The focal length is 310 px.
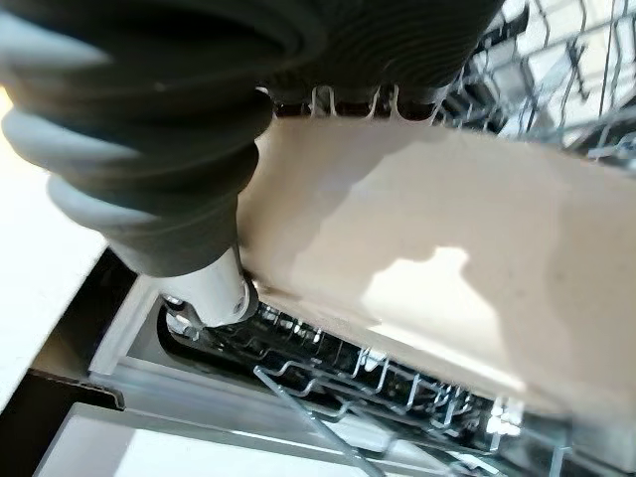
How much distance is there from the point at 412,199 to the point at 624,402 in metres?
0.071

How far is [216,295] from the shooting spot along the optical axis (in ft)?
0.327

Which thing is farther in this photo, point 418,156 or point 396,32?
point 418,156

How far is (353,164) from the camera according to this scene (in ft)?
0.322

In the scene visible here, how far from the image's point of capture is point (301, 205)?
0.336 ft

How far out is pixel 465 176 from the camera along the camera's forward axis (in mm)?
89

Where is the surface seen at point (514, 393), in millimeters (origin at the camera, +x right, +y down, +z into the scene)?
(57, 38, 85)

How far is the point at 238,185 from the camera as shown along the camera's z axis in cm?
6.9

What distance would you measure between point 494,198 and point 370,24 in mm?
55

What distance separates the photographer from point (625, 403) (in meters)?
0.074

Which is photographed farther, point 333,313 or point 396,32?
point 333,313

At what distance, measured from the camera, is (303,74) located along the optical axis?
8.4cm

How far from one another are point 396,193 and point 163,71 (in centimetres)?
6.9

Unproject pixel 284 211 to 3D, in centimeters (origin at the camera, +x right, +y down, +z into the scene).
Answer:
(-0.6, -1.4, 10.4)

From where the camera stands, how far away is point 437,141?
3.63 inches

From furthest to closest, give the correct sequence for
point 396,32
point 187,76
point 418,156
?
point 418,156, point 396,32, point 187,76

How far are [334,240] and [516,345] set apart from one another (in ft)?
0.183

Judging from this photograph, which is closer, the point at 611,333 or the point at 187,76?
the point at 187,76

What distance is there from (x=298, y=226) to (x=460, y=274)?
1.96 inches

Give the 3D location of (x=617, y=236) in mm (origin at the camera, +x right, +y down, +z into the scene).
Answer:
(81, -5, 80)

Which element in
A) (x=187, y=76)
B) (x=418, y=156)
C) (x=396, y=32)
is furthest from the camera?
(x=418, y=156)

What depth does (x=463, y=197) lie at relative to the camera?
0.087 m
